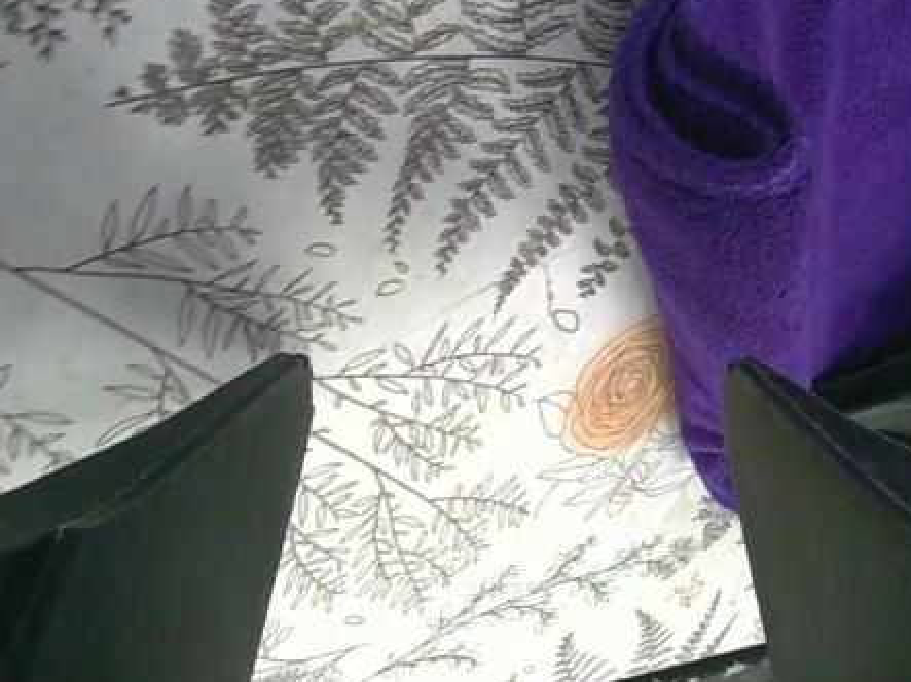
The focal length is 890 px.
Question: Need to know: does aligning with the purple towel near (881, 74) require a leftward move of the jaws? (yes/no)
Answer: no

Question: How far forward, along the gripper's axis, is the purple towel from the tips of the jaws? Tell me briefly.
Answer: 3.1 in from the fingertips.

